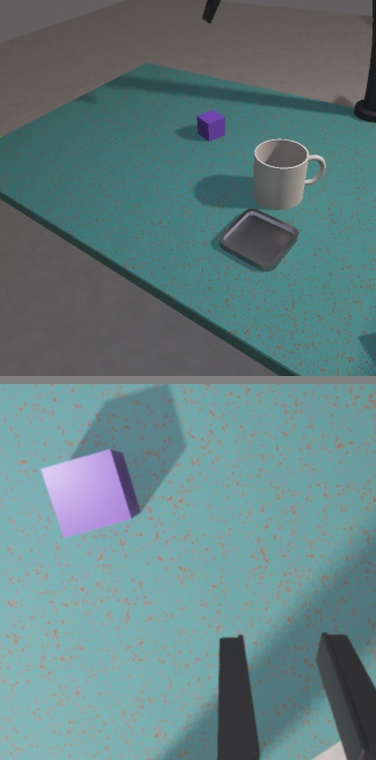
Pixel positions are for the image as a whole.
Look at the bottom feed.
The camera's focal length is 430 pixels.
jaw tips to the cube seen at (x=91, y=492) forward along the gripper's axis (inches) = 7
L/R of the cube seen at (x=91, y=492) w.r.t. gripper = left
